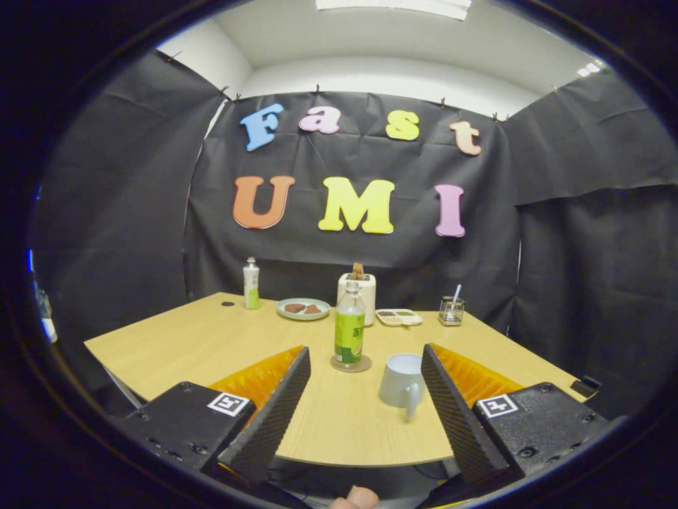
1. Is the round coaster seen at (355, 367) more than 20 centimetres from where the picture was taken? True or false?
true
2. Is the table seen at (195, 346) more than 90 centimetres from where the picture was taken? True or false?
false
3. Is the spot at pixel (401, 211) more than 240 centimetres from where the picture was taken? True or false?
false
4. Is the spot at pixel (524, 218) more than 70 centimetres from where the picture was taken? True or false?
true
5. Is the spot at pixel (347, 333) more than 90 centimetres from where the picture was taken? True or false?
false
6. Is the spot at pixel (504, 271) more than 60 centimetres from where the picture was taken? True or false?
true
